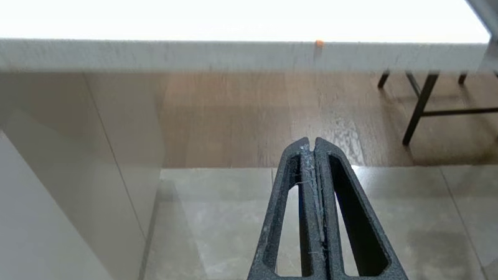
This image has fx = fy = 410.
Question: What's the distance from my viewpoint to point <420, 110>?
Answer: I'd estimate 1.44 m.

Question: What is the direct line distance between point <480, 181> and point <76, 199>?
Answer: About 1.31 m apart.

Question: How far into the scene is point <84, 218>, counting from the camera?
Answer: Depth: 0.72 m.

Question: Using depth, how far is point <420, 110> from point <486, 183>?
Answer: Estimated: 0.35 m.

Question: the depth at point <486, 183>?
Answer: About 1.37 m.

Question: Estimate the distance between the camera and point <76, 199>.
Answer: Somewhere near 0.69 m.

Question: need distance point <229, 154> to point <84, 218>
Answer: They're about 0.82 m apart.

Question: Give the depth of point <480, 181> relative to the camera.
Answer: That's 1.38 m.

